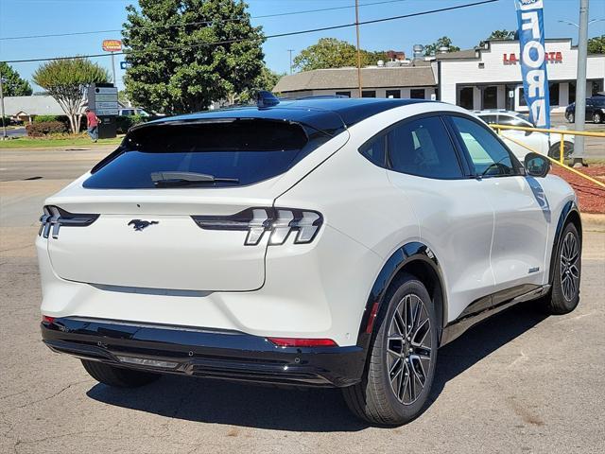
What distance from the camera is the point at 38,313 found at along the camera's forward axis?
6723 millimetres

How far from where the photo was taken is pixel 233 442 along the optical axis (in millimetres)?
3889

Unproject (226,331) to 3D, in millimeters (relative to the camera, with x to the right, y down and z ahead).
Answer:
(-357, 491, 3436)

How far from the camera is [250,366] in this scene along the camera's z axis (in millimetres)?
3398

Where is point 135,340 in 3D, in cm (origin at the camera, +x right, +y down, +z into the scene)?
(-82, 55, 358)

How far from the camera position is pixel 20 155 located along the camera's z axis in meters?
32.2

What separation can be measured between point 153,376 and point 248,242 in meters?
1.95

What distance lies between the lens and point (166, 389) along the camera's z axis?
15.7 ft

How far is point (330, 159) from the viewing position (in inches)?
146

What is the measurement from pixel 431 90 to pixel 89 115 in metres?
35.4

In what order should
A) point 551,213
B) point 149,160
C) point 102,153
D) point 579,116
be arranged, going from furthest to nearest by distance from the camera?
1. point 102,153
2. point 579,116
3. point 551,213
4. point 149,160

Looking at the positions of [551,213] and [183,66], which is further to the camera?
[183,66]

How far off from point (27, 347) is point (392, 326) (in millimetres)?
3259

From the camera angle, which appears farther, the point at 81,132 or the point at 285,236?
the point at 81,132

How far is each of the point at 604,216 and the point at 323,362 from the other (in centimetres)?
889

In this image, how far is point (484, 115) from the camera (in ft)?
69.8

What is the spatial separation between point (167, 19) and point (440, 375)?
4535 cm

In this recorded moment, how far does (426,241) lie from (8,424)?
2614 mm

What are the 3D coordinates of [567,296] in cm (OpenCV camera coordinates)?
(222, 58, 612)

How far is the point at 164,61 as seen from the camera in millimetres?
46281

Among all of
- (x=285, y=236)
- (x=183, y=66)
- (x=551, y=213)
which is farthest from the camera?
(x=183, y=66)

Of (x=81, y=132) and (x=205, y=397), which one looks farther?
(x=81, y=132)

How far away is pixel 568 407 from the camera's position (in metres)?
4.24
